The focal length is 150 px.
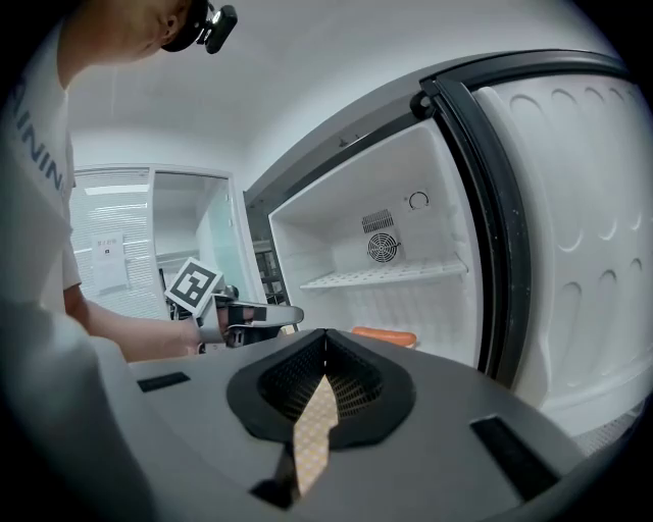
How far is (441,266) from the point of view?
21.6cm

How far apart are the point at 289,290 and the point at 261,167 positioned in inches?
60.81

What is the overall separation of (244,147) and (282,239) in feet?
6.705

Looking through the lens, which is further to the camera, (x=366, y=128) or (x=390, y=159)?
(x=366, y=128)

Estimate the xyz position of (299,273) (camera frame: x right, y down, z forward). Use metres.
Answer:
(-0.070, 0.040, 0.383)

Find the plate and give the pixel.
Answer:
(409,346)

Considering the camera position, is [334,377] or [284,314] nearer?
[334,377]

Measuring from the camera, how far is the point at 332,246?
1.593ft

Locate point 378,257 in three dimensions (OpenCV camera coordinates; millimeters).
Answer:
(137, -1, 405)

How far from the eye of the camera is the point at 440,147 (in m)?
0.128

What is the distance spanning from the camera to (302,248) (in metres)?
0.402

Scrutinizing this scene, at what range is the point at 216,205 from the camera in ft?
5.665

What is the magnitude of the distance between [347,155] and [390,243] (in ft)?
0.824

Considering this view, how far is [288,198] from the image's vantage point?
11.22 inches

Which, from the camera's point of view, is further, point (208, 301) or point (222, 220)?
point (222, 220)

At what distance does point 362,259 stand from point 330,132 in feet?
3.673

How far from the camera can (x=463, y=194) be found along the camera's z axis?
12.7 cm

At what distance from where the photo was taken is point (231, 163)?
1481 mm
